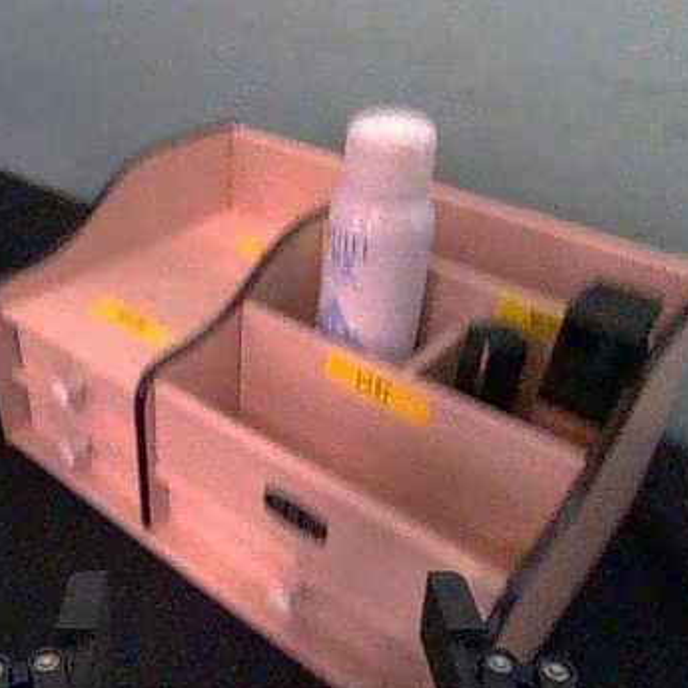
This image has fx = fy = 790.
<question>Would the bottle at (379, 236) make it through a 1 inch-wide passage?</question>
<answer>No.</answer>
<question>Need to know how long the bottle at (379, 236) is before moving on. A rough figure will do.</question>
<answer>4 inches.</answer>
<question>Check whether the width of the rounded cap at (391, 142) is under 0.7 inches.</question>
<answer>No.</answer>
